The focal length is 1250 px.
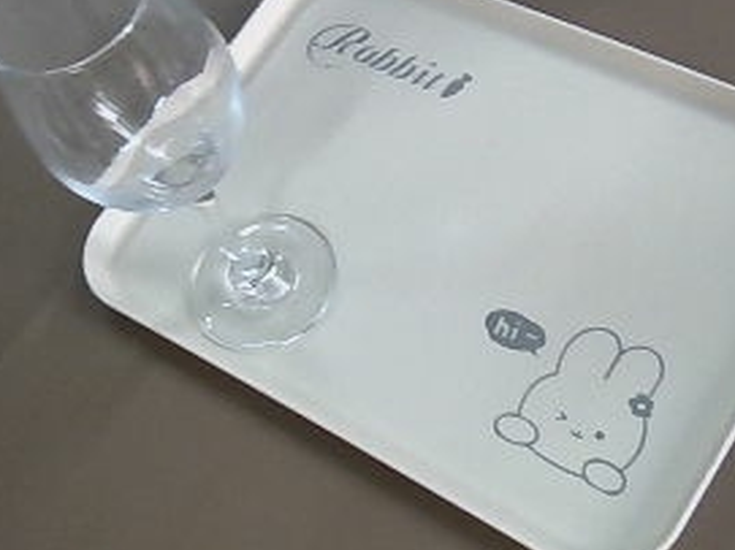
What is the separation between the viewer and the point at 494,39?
1.978 feet

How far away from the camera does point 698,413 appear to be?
491 mm

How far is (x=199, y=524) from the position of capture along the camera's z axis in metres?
0.527

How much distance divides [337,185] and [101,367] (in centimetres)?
13.7

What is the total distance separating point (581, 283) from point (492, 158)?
0.255 ft

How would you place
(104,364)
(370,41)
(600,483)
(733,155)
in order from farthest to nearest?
1. (370,41)
2. (104,364)
3. (733,155)
4. (600,483)

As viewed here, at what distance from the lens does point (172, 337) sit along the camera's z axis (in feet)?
1.850

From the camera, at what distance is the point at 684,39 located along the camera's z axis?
0.576m

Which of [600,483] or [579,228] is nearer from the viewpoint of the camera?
[600,483]

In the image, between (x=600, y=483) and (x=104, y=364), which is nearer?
(x=600, y=483)

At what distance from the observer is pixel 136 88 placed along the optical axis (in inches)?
16.14

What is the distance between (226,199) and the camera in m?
0.601

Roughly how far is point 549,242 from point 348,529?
15.1 centimetres

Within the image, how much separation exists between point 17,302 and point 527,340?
247 mm

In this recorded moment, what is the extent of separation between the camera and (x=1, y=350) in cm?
59.5

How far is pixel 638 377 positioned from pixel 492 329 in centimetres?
6.6

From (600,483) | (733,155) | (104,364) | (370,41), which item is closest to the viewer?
(600,483)

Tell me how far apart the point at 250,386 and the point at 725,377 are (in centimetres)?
20.2

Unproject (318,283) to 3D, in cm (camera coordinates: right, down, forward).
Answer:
(-2.2, 0.4, 56.3)

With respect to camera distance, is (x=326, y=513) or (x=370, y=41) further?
(x=370, y=41)

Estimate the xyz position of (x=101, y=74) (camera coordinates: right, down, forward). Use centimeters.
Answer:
(-8.2, -6.2, 39.8)

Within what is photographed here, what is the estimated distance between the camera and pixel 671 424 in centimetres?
49.3

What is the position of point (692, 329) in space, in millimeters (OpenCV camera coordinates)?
(133, 22, 509)
